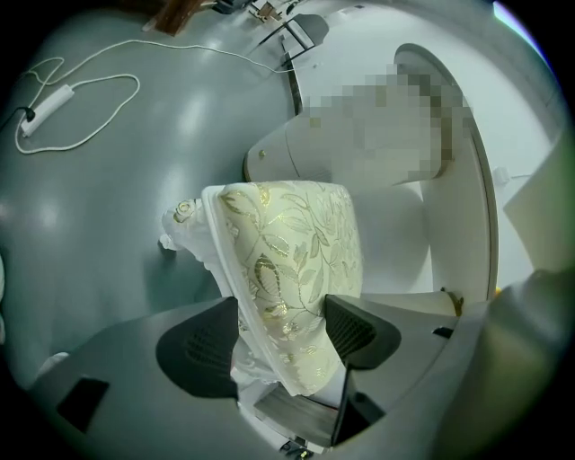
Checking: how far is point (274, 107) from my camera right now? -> 86.5 cm.
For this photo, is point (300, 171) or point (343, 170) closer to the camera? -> Point (343, 170).
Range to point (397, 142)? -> 26.1 cm.
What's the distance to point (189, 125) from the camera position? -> 38.4 cm.
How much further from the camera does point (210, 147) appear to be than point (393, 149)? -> 18.3 cm.
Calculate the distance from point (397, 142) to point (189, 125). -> 71.4 cm.
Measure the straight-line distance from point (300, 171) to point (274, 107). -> 90.1 cm.
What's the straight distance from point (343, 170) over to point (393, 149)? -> 16.0 cm.
